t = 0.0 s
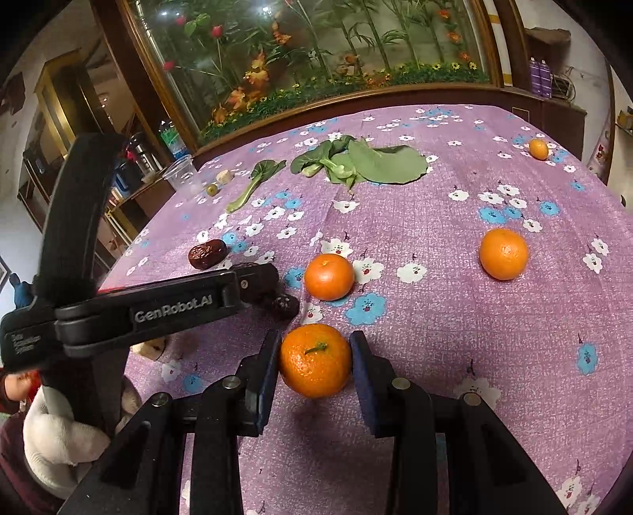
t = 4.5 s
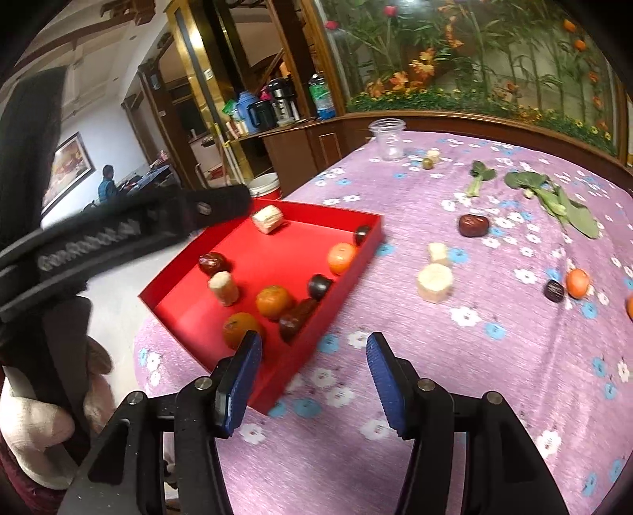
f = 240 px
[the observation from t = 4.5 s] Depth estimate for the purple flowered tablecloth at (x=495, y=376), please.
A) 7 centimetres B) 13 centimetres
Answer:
B
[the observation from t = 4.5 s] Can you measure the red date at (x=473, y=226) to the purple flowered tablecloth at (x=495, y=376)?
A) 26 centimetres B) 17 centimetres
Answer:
B
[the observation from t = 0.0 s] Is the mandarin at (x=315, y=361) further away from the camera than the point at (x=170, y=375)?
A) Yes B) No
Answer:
B
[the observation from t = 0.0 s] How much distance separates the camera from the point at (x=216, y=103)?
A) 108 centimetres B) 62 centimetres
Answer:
A
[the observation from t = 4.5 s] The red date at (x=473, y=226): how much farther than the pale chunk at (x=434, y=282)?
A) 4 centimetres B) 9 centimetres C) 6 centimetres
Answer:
A
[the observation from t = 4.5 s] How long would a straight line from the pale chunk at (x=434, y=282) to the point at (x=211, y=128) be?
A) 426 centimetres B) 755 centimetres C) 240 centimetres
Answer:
C
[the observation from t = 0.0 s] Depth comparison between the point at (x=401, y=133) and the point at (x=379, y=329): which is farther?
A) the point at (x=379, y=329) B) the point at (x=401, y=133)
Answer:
B
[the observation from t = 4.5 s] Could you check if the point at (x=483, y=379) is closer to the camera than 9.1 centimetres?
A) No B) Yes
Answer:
A
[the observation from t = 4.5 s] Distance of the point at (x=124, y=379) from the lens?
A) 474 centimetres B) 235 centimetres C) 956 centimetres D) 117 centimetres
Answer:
D
